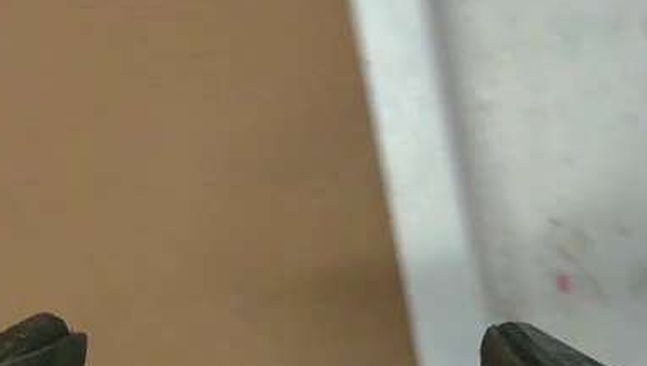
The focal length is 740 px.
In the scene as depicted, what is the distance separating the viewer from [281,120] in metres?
0.217

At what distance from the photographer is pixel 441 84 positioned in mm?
210

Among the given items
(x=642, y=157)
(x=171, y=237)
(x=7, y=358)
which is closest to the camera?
(x=7, y=358)

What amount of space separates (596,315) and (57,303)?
16.8 cm

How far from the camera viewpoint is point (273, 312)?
0.219m

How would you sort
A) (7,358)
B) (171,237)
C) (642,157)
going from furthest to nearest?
(171,237)
(642,157)
(7,358)

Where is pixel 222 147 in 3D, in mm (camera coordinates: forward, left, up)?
(222, 30, 10)

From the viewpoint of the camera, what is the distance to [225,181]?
0.728 feet

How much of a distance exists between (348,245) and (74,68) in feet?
0.342

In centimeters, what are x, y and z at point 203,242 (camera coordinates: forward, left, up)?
(22.4, 3.7, -1.8)

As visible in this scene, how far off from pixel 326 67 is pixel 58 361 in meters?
0.115

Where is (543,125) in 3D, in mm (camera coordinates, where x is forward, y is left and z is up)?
(211, -62, 16)

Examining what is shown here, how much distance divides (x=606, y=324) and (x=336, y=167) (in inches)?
3.48

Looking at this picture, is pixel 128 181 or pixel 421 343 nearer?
pixel 421 343

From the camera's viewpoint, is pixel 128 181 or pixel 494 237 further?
pixel 128 181

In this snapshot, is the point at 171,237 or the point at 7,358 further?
the point at 171,237

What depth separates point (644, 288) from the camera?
207mm

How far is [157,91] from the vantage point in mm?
227

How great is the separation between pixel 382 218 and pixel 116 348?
0.097 metres

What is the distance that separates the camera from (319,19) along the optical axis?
213 mm

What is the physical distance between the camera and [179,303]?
0.227 m

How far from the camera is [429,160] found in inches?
8.13

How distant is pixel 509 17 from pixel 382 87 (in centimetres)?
4.1
